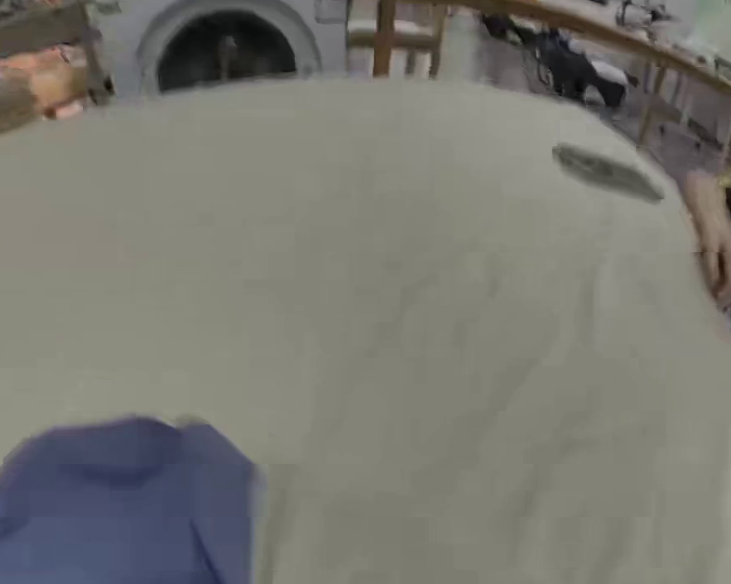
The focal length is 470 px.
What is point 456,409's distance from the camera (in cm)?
25.5

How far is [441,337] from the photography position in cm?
29.7

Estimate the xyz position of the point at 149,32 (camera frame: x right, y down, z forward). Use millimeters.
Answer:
(-472, -676, 995)

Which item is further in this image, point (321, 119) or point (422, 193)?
point (321, 119)

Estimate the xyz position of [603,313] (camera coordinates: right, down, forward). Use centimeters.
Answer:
(18.5, 0.7, 34.5)

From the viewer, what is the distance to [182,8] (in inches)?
38.54

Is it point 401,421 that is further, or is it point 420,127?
point 420,127

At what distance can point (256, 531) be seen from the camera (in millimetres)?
185

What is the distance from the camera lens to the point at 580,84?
3.479m

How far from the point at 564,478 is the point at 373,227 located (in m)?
0.234

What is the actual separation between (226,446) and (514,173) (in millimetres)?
437

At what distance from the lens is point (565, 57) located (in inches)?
135.95

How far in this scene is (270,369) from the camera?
0.260 m

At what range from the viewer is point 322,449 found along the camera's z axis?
224 millimetres

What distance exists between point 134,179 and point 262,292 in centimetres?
23.3

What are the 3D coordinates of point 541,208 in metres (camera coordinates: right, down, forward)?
(0.176, -0.088, 0.459)

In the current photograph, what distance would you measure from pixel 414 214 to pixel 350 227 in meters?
0.063

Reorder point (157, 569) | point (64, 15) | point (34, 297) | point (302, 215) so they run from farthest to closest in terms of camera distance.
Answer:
point (64, 15), point (302, 215), point (34, 297), point (157, 569)

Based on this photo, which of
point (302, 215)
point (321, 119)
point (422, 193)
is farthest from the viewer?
point (321, 119)

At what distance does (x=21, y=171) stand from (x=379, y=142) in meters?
0.427

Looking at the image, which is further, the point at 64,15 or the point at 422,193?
the point at 64,15

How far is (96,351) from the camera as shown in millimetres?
254

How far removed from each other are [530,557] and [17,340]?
334 millimetres
